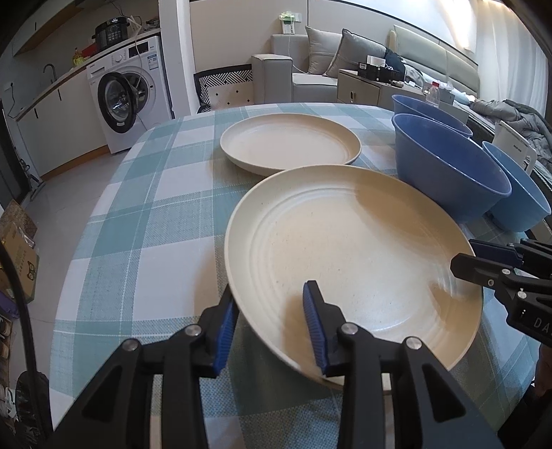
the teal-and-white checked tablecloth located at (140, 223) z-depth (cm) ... 20.9
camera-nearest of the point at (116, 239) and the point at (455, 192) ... point at (455, 192)
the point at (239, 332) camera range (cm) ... 13.6
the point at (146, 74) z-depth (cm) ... 103.4
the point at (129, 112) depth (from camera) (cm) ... 103.1
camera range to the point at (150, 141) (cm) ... 37.3
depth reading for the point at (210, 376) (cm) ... 6.2
